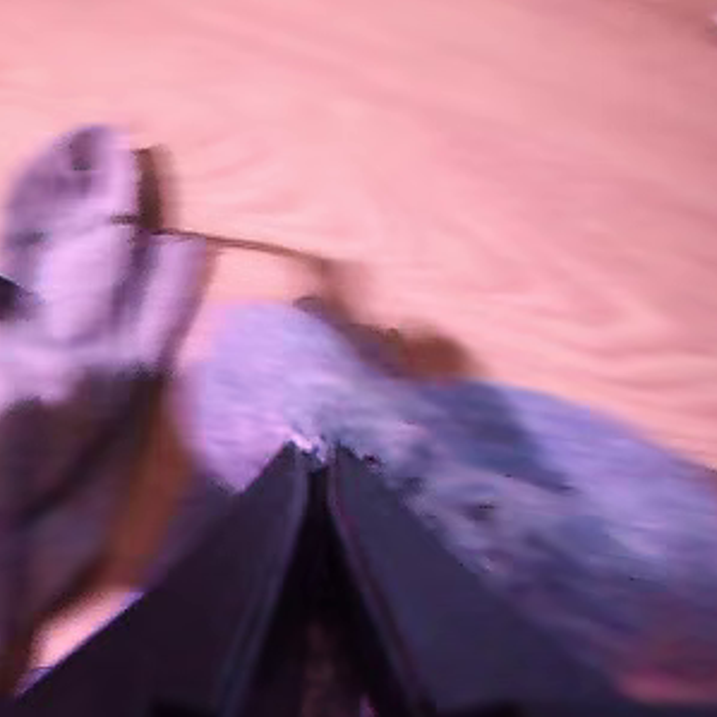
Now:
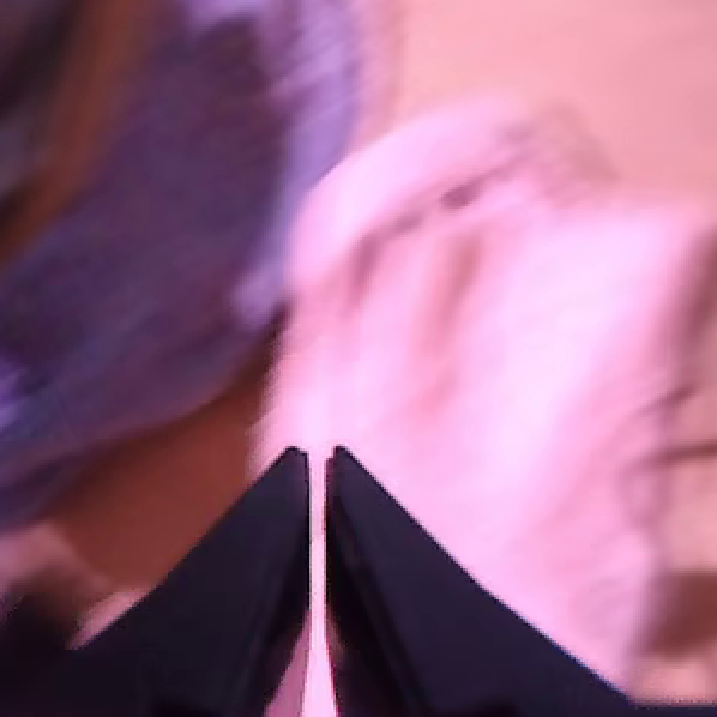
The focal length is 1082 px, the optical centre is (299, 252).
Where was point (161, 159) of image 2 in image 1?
hidden
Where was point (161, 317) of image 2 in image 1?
hidden
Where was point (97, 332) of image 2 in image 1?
out of view
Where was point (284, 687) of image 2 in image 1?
on the gripper
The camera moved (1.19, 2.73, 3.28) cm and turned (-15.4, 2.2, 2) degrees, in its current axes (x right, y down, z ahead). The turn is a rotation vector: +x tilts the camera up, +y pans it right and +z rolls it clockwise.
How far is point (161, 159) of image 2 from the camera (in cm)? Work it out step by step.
In image 1: hidden, so can't triangulate
Estimated depth ~ 36.7 cm
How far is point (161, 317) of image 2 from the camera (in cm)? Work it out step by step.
In image 1: hidden, so can't triangulate
Estimated depth ~ 34.5 cm
